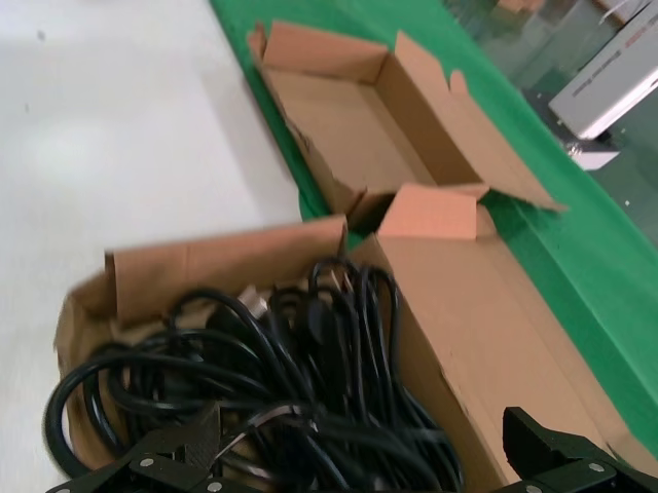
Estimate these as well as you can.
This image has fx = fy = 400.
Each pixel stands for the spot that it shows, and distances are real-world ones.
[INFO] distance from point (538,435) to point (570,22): 6279 mm
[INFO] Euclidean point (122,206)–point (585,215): 621 mm
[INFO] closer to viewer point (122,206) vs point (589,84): point (122,206)
